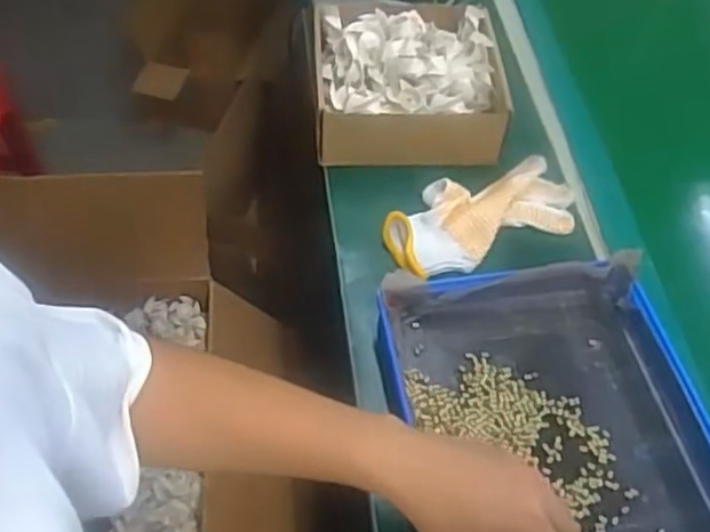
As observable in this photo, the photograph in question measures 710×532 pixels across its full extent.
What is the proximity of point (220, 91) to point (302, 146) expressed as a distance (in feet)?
0.79

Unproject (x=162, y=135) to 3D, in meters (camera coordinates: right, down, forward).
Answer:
(-0.463, -0.315, 1.883)

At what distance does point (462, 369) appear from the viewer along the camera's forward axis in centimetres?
66.2

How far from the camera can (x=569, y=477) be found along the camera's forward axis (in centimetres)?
60.8

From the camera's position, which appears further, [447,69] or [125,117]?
[125,117]

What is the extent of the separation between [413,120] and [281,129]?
1.07 m

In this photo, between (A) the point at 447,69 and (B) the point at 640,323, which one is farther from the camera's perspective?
(A) the point at 447,69

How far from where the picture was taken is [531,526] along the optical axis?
0.51 metres

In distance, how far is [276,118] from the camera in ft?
5.99

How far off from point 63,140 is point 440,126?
4.540 ft

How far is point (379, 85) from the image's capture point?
2.632ft

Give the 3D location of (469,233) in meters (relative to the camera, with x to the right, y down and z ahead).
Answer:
(0.112, -0.032, 0.767)

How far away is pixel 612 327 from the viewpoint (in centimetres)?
71.2

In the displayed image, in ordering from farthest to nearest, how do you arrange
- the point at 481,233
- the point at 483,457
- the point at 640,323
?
the point at 481,233 > the point at 640,323 > the point at 483,457

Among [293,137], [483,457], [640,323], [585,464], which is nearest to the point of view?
[483,457]

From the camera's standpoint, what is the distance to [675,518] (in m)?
0.59

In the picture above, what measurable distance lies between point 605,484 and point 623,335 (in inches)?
6.07

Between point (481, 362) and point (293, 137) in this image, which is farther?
point (293, 137)

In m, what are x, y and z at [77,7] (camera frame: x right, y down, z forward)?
(-0.734, -0.684, 2.062)

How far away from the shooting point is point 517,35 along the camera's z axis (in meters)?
1.04

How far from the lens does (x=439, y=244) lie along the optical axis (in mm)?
750

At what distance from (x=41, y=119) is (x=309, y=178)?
27.26 inches

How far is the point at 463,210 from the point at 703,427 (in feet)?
0.96
